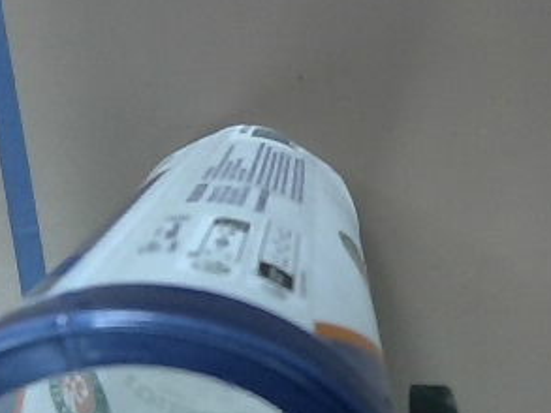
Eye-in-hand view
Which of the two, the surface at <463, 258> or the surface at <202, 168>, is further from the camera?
The surface at <463, 258>
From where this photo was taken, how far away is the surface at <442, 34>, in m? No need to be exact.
0.31m
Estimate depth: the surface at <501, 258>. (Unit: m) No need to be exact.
0.33m
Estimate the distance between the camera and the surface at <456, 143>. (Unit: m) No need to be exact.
0.32m
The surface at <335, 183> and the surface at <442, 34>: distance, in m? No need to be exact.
0.07m
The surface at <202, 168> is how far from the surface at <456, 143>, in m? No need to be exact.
0.12m
